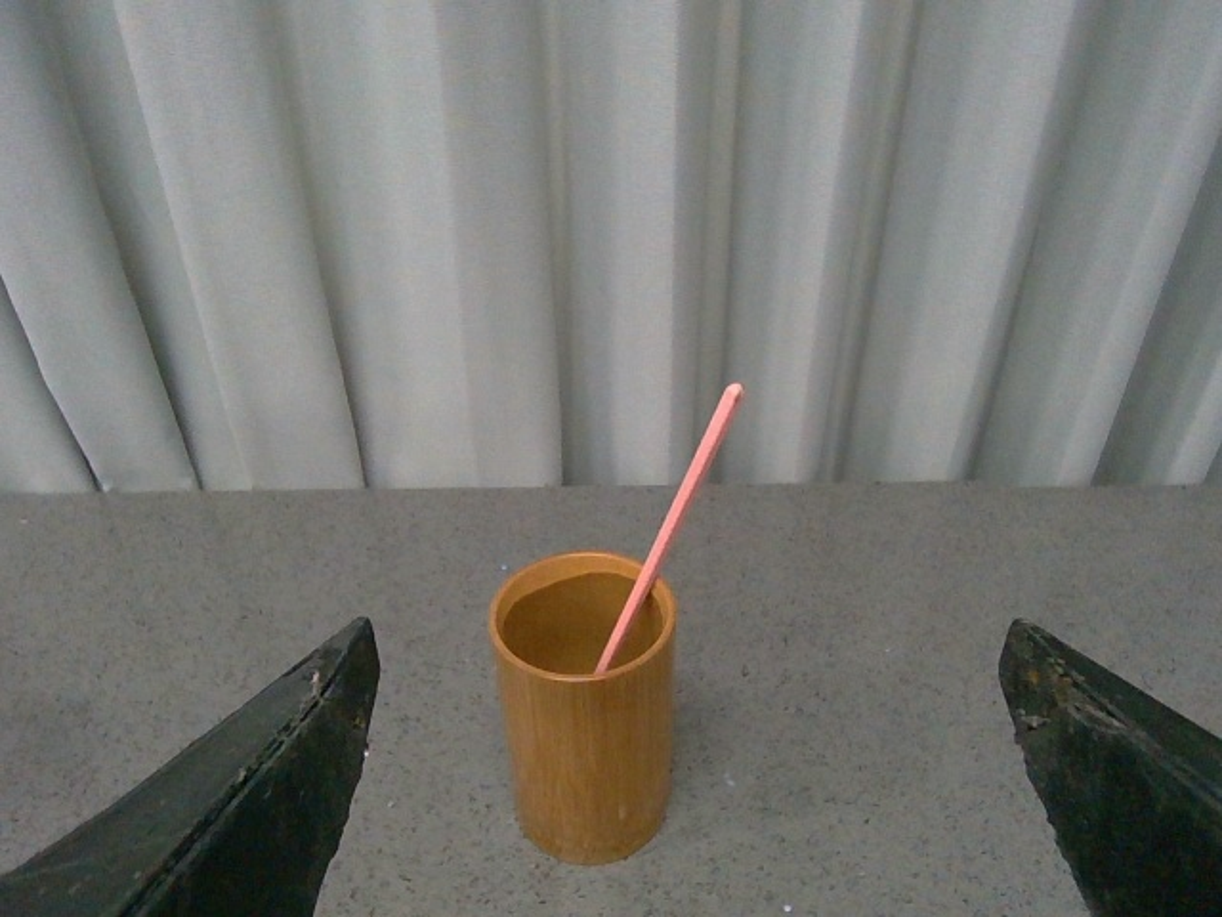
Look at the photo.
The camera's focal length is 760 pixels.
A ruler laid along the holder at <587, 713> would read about 146 mm.
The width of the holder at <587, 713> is 73 mm.
